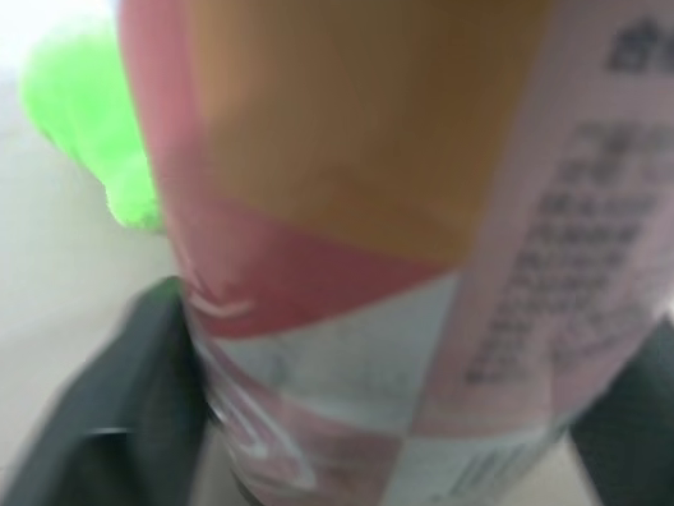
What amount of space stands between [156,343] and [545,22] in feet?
0.186

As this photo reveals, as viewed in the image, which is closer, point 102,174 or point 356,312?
point 356,312

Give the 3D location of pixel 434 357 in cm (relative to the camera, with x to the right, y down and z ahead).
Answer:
(1.1, 1.1, 5.4)

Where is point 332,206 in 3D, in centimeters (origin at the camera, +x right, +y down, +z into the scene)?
(0.0, -0.4, 4.5)

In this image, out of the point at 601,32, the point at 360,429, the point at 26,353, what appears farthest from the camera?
the point at 26,353

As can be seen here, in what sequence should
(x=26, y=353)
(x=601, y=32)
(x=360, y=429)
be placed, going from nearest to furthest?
1. (x=601, y=32)
2. (x=360, y=429)
3. (x=26, y=353)

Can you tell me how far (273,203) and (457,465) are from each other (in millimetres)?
37

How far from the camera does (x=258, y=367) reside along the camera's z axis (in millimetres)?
57

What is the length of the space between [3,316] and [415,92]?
10.6 cm

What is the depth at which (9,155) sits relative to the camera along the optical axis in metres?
0.148

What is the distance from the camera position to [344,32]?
0.121ft

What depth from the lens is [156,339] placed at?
67 mm

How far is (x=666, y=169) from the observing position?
0.140 ft

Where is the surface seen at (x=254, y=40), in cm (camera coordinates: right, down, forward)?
(-0.7, -1.7, 4.0)

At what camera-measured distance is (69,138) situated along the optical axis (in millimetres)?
122

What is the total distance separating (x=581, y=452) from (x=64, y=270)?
111mm

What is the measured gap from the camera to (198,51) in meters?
0.043

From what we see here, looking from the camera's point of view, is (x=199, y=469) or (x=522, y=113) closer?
(x=522, y=113)

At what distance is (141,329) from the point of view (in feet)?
0.226

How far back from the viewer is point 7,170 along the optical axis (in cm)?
14.3

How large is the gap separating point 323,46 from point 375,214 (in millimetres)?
15

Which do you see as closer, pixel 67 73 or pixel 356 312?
pixel 356 312
